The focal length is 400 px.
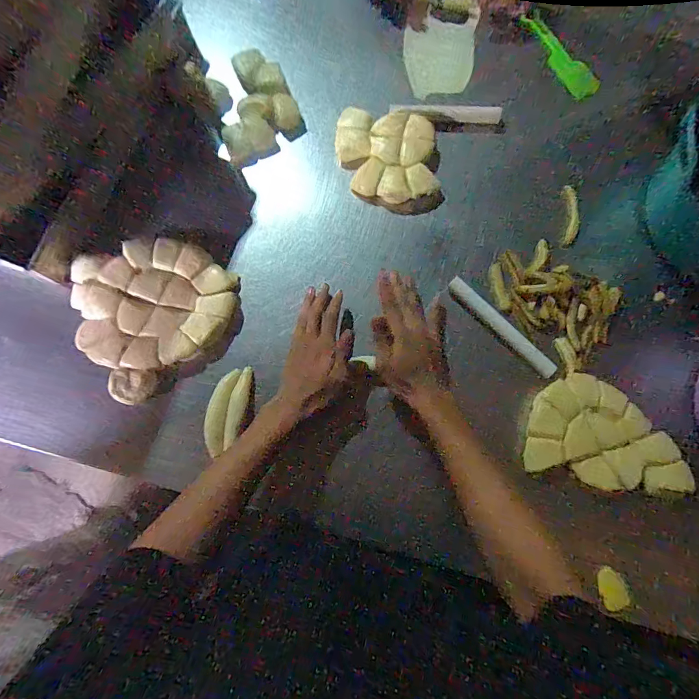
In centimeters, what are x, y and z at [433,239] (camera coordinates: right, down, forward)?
(12.5, -16.3, 58.1)

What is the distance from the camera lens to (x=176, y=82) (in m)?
0.558

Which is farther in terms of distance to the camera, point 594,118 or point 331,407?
point 594,118

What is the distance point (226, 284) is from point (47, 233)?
0.732 feet

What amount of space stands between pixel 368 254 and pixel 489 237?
18.2 cm

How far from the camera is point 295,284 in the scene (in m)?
0.570

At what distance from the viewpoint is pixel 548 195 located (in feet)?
1.908

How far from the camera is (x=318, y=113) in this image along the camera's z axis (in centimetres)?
62.1

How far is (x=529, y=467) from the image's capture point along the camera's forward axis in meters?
0.498

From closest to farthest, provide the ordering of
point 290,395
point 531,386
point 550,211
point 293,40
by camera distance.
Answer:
point 290,395 < point 531,386 < point 550,211 < point 293,40

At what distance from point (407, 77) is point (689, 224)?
46.9 cm

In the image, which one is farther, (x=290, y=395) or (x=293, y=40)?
(x=293, y=40)

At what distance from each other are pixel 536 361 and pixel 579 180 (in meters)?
0.285

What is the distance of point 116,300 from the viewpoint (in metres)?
0.531

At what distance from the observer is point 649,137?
0.544 m

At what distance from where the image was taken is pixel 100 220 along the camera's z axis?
55.3 cm

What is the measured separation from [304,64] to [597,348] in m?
0.619

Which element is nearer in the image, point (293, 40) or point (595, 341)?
point (595, 341)

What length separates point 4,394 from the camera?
59.0 centimetres

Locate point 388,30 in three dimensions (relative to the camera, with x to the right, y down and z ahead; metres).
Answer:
(0.065, -0.524, 0.654)

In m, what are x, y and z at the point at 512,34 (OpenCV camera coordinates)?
(0.263, -0.508, 0.633)

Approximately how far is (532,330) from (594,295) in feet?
0.332

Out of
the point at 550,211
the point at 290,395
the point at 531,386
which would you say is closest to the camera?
the point at 290,395
